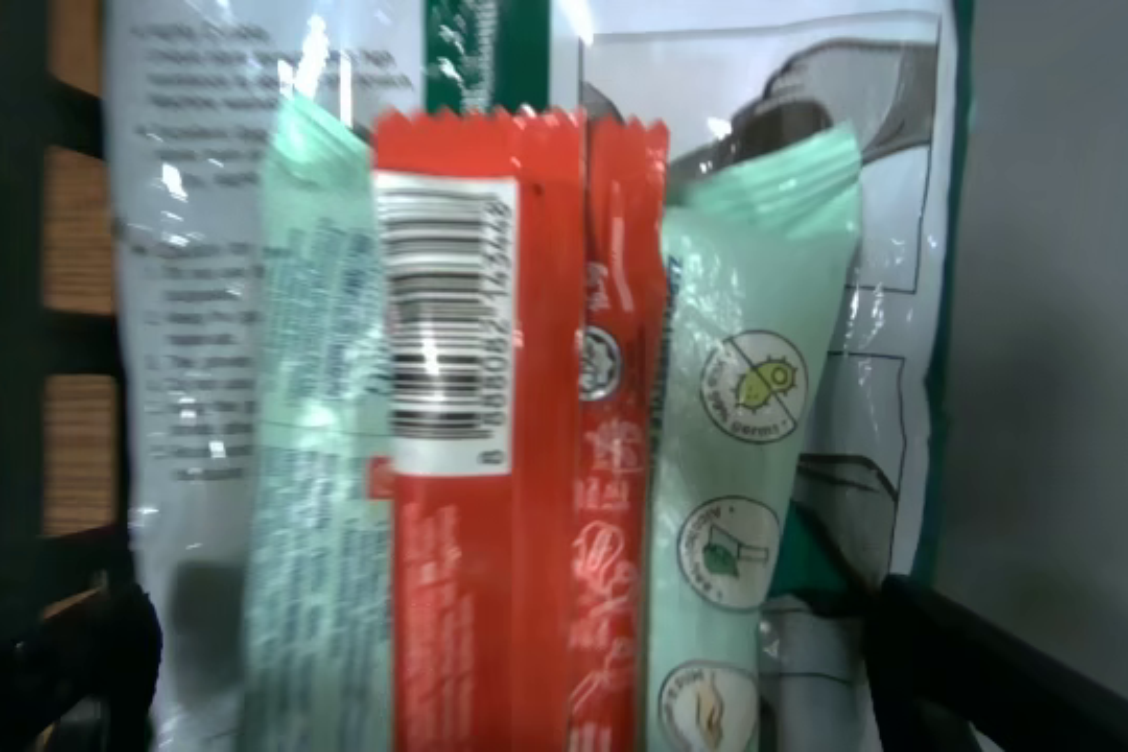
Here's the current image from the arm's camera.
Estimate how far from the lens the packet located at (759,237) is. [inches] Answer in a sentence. Relative to the camera, the packet located at (759,237) sits at a depth of 3.1in.
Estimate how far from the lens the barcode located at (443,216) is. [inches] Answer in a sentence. Relative to the camera, the barcode located at (443,216) sits at a depth of 2.9in.
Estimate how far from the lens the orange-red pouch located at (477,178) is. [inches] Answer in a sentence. Relative to the camera, the orange-red pouch located at (477,178) sits at a depth of 2.9in.
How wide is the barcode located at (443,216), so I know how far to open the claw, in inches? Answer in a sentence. From the image, the width of the barcode located at (443,216) is estimated at 0.5in.
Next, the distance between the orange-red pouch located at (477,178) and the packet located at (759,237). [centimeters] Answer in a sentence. The actual distance between the orange-red pouch located at (477,178) and the packet located at (759,237) is close to 3.4cm.
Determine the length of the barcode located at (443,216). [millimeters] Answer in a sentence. Measured along its longest side, the barcode located at (443,216) is about 32mm.
